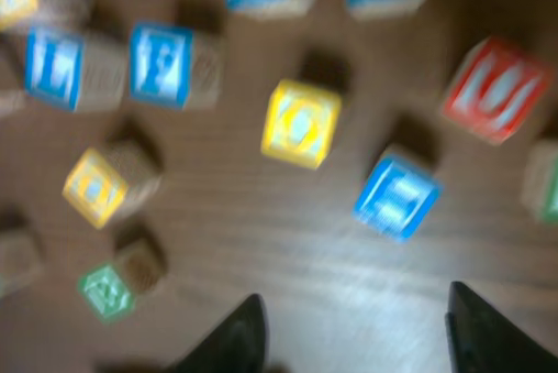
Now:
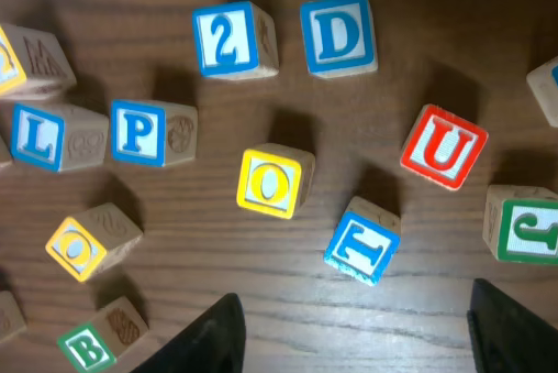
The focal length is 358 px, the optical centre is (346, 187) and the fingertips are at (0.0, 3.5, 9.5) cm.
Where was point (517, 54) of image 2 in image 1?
out of view
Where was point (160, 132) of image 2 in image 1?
[185, 61]
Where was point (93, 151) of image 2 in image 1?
[111, 88]
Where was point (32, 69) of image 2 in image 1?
out of view
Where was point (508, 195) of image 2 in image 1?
out of view
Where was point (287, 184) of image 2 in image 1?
[318, 127]
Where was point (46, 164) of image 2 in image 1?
[61, 103]
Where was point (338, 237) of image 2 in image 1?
[371, 187]
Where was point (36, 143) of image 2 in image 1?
[51, 80]
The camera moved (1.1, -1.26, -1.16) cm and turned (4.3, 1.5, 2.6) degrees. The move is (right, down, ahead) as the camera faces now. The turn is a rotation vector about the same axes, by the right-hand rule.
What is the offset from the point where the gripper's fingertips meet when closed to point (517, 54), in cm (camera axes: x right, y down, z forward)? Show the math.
Same point in image 1: out of view, so can't triangulate
Depth by eye ≈ 17.4 cm
Right of the camera = (x − centre x) × depth / focal length = (517 − 346) × 17.4 / 358 = 8.3 cm
Down from the camera = (y − centre y) × depth / focal length = (54 − 187) × 17.4 / 358 = -6.5 cm
From the fingertips = (right, down, depth) − fingertips = (8.3, -6.5, 17.4) − (0.0, 3.5, 9.5) = (8.3, -10.0, 7.9) cm
Is that point where the fingertips would close? no
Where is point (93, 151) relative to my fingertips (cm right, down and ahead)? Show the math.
Same point in image 1: (111, 88)
Lens distortion: small
Corrected for the turn = (111, 88) rotated by (-4.3, -1.5, -2.6) degrees = (98, 126)
Disparity in y = 126 − 151 = -25 px
Pixels from centre = 126 − 187 = -61 px
Depth = (focal length × move down − pixels from centre × move ahead) / disparity = (358 × (-1.26) − (-61) × (-1.16)) / (-25) = (-451.08 − 70.76) / (-25) = -521.84 / (-25) = 20.9 cm
Right of the camera ≈ -15.0 cm
Down from the camera ≈ -2.1 cm
From the fingertips = (right, down, depth) − fingertips = (-15.0, -2.1, 20.9) − (0.0, 3.5, 9.5) = (-15.0, -5.6, 11.4) cm
Is that point where the fingertips would close? no
